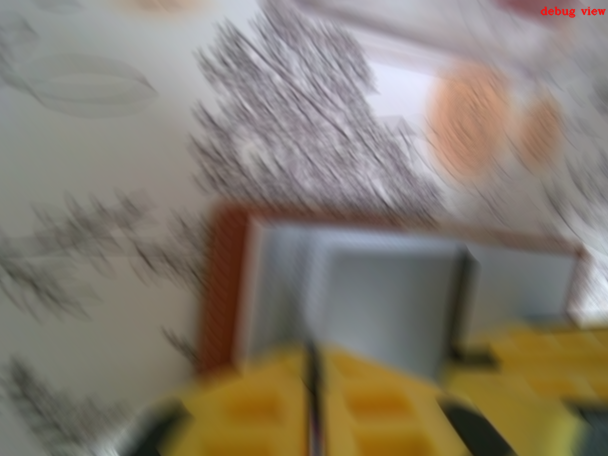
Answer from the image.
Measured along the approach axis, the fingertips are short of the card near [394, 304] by 16mm.
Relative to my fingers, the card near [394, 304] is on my right.
